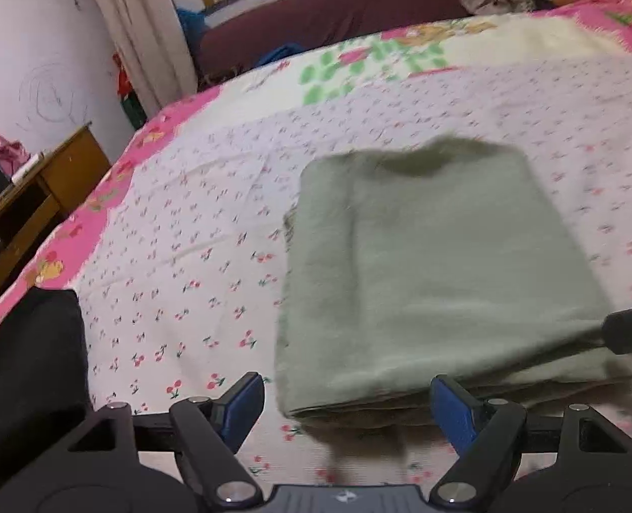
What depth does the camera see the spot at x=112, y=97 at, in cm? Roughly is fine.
199 cm
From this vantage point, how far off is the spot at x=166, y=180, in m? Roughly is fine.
0.55 m
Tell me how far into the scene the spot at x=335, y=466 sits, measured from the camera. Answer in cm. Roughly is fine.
18 cm
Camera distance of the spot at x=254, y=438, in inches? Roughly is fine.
8 in
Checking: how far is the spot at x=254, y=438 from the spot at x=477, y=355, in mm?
140 mm
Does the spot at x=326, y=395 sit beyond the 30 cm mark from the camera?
no
